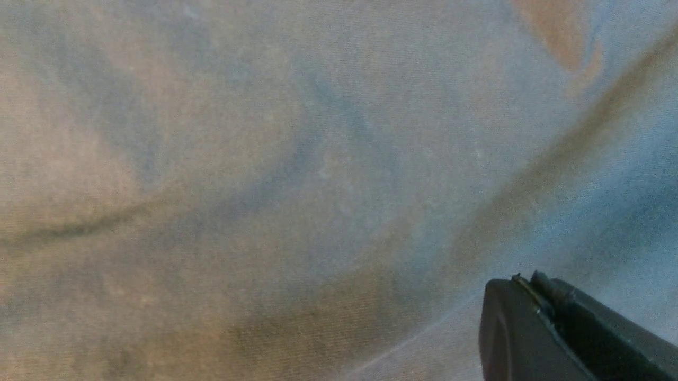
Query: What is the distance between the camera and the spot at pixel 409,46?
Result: 180 mm.
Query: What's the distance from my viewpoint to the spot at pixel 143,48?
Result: 151 mm.
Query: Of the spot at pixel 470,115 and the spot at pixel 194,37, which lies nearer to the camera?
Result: The spot at pixel 194,37.
